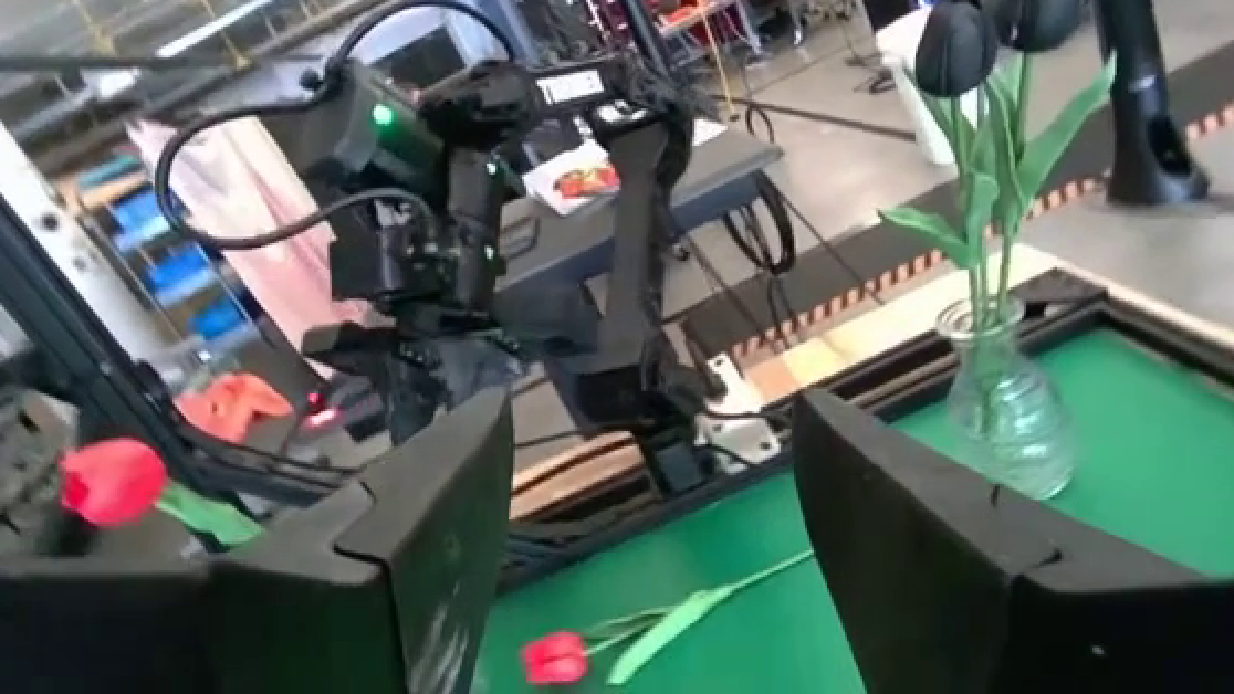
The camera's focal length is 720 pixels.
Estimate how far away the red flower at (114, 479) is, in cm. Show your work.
Real span ≈ 4.5 cm
Edge pixels: (112, 441), (117, 525)
Span in the image = √((117 - 112)² + (525 - 441)²) = 84 px
Distance from the camera = focal length · real span / span in the image = 720 · 4.5 / 84 = 38.6 cm
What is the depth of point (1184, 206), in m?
2.154
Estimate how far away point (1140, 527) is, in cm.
42.0
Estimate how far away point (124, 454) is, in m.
0.386
